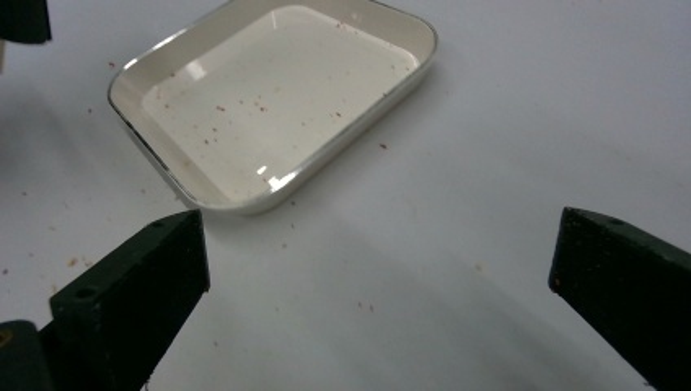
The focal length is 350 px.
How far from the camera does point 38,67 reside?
27.0 cm

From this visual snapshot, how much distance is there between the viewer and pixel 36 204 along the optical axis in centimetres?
18.8

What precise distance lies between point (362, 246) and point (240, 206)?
0.052 meters

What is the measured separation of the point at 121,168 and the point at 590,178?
0.747 ft

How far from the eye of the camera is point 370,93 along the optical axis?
187 mm

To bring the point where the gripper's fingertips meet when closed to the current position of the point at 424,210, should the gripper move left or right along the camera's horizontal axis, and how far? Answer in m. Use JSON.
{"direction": "right", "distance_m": 0.025}

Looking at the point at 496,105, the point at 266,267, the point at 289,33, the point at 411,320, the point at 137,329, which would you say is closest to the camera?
the point at 137,329

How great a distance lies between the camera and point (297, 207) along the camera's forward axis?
0.520 feet

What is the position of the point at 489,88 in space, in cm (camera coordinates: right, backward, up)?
(7.4, -17.9, 5.5)

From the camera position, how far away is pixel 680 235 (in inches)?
4.92

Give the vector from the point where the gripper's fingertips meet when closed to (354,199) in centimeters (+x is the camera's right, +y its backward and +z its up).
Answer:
(-0.4, -4.4, 0.7)

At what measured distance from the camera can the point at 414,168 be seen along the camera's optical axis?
16.0cm

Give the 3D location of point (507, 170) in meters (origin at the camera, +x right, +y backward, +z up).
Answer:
(0.070, -0.151, 0.011)

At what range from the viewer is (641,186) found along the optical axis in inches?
5.41

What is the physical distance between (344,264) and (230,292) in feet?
0.155

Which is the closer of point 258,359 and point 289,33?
point 258,359

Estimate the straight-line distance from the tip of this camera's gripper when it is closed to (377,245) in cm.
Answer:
3.2

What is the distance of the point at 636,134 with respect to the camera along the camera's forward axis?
0.494ft

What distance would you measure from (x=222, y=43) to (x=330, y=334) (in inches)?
8.15

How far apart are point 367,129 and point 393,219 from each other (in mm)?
51

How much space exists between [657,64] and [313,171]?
0.173m

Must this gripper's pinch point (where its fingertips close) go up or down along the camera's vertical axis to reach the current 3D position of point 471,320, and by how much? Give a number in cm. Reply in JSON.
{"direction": "down", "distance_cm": 3.4}

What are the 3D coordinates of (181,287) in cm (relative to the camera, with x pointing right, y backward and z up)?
(-3.6, -7.8, -2.0)

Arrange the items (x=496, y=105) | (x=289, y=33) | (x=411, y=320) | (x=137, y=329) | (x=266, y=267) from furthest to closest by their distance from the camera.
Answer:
1. (x=289, y=33)
2. (x=496, y=105)
3. (x=266, y=267)
4. (x=411, y=320)
5. (x=137, y=329)

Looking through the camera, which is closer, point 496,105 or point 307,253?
point 307,253

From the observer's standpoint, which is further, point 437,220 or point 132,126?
point 132,126

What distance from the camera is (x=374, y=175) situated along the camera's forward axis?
0.162 metres
